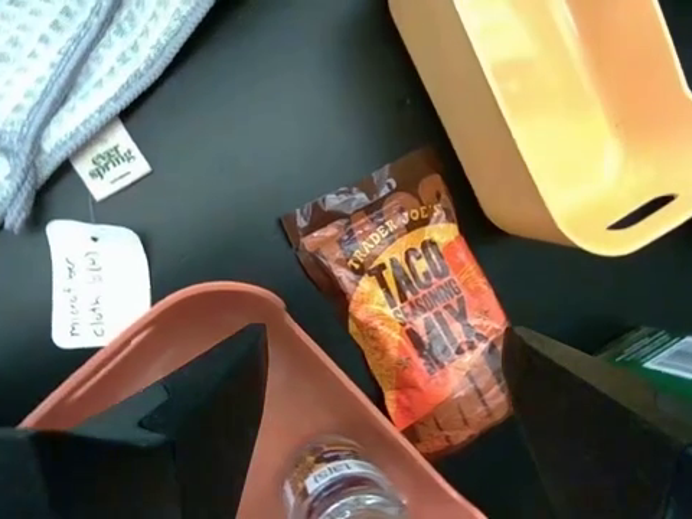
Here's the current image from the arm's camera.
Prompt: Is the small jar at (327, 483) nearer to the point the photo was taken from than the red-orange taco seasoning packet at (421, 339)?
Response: yes

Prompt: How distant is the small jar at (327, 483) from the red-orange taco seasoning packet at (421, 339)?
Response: I get 70 mm.

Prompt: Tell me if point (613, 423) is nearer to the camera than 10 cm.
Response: yes

